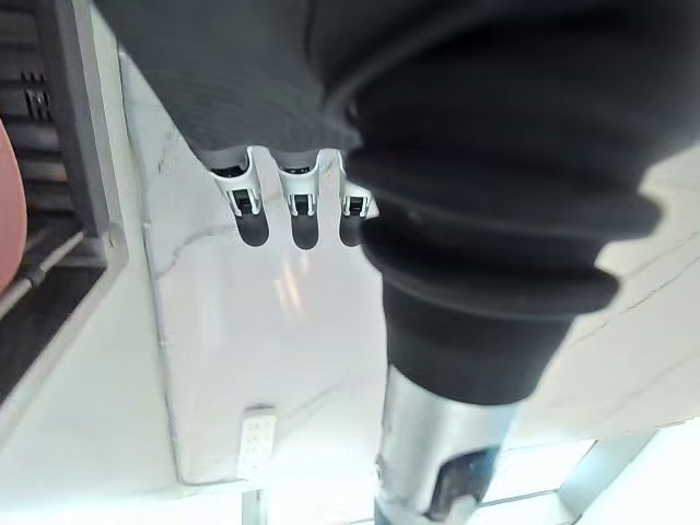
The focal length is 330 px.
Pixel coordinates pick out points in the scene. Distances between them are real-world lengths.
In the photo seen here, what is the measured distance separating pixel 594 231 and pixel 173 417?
826 mm

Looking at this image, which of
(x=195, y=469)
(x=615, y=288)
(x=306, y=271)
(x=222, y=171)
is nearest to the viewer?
(x=615, y=288)

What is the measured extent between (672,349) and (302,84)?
1173 millimetres

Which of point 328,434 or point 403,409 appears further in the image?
point 328,434

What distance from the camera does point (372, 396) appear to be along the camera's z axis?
766 mm

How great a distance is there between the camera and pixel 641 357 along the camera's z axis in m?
0.854

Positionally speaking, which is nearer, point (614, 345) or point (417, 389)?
point (417, 389)

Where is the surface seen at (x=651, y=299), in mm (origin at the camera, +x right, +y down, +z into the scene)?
(655, 60, 747)

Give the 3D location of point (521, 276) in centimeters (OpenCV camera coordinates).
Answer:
(2.5, 0.1, 5.2)

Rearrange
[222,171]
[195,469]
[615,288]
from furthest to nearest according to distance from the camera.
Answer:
[195,469] > [222,171] > [615,288]

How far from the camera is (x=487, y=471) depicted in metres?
0.073

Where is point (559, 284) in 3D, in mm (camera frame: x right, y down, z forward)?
(31, 2, 53)

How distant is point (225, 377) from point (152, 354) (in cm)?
14.1

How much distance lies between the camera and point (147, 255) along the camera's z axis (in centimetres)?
51.0

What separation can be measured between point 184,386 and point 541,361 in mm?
736

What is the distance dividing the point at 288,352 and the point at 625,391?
0.928 m

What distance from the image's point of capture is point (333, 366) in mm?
709

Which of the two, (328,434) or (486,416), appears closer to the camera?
(486,416)

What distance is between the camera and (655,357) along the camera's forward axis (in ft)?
2.842

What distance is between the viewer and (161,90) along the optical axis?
74 millimetres

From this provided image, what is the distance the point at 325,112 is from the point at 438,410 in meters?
0.068

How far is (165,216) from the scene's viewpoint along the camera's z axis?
48.7 cm

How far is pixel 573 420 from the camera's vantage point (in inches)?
37.01
